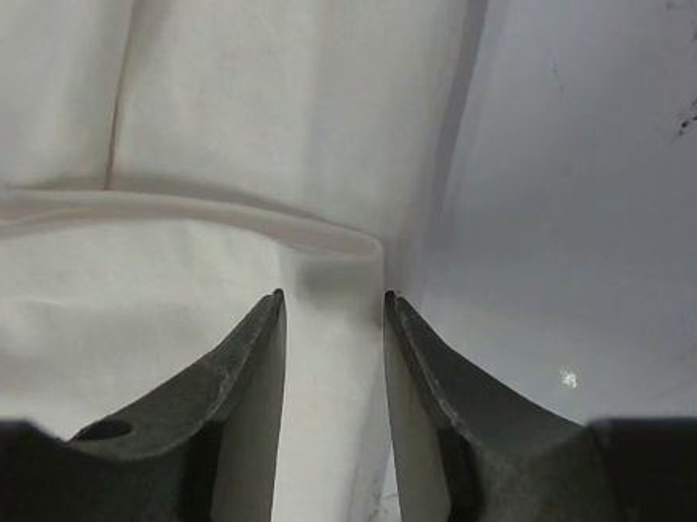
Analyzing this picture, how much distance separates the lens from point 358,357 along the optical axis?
169 millimetres

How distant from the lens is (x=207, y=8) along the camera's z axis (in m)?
0.147

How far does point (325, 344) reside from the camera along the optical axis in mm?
169

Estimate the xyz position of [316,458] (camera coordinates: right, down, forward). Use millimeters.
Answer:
(-10, 59, 188)

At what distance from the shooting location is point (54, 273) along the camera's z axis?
18.2 centimetres

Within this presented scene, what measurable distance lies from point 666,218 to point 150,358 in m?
0.147

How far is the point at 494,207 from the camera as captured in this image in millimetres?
144

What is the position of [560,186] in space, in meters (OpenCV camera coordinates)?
(0.047, -0.016, 0.136)

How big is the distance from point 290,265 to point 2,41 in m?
0.100

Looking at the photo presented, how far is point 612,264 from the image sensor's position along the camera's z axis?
0.139 m

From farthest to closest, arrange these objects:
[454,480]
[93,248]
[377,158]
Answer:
1. [93,248]
2. [377,158]
3. [454,480]

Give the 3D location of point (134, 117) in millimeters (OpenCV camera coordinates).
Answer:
(-58, -39, 164)

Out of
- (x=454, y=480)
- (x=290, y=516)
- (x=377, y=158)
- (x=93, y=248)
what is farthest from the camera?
(x=290, y=516)

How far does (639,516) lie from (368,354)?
13.8 cm

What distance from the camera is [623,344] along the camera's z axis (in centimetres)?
14.6

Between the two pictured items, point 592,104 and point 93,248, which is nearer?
point 592,104

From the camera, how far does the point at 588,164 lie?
13.2 cm

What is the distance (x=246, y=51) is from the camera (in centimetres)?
14.8

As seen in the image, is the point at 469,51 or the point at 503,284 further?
the point at 503,284

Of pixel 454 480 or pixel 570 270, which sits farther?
pixel 570 270

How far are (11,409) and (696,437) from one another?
227 mm

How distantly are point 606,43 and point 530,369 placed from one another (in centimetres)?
8.0

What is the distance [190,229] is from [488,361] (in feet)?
0.282
